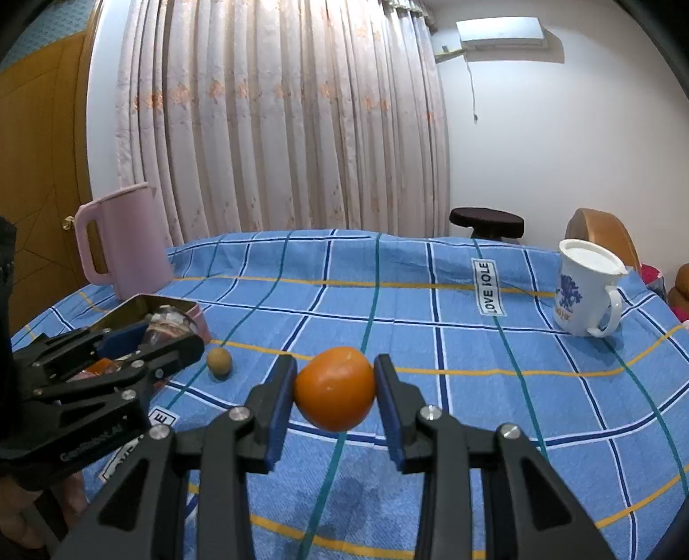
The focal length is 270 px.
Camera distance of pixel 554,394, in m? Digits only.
0.169

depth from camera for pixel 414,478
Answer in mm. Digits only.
132

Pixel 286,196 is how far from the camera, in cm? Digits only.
130.2

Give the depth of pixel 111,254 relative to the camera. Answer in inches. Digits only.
14.6

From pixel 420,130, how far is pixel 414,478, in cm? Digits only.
227.9

